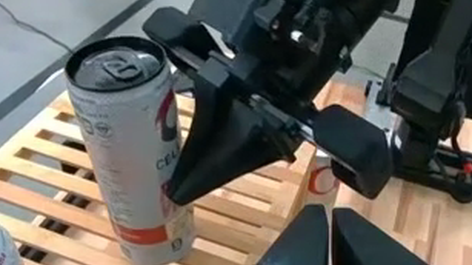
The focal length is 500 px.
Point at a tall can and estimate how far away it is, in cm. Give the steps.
Pixel: (117, 71)
Endpoints: (90, 160), (178, 143)
Size in the image = √((178 - 90)² + (160 - 143)²) = 90 px
Actual size ≈ 5.2 cm
Depth = focal length · actual size / size in the image = 500 · 5.2 / 90 = 28.9 cm
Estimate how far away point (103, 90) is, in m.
0.260
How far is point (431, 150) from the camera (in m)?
0.668
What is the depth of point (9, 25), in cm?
240.2
